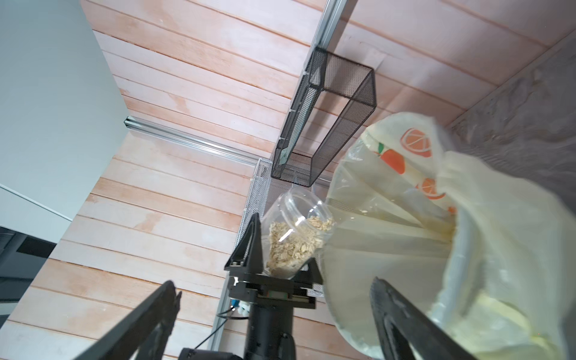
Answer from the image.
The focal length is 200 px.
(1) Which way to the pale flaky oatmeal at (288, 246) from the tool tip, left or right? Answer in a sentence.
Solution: To reach the pale flaky oatmeal at (288, 246), the hand has to go right.
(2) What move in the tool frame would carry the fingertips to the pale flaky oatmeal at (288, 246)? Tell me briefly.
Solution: Go 1.2 centimeters right, 8.1 centimeters down and 11.1 centimeters forward.
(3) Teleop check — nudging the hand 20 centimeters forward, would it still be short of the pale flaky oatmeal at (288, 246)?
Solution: Nope
